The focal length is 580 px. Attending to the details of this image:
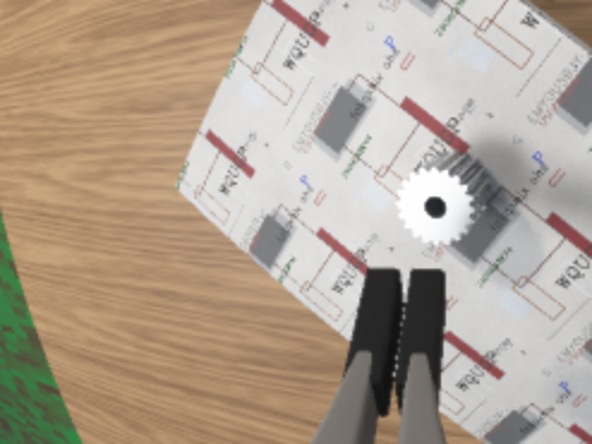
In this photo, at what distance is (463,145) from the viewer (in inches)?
6.87

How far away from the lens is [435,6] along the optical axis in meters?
0.165

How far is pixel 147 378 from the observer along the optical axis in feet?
1.171

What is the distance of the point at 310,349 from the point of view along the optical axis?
0.274 meters

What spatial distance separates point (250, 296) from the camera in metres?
0.282

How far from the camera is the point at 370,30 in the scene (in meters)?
0.179

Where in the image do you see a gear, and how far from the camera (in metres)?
[454, 190], 0.157 metres

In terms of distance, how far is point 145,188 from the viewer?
0.297 m

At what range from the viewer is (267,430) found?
12.36 inches

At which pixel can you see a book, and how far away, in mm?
(569, 224), 164 mm
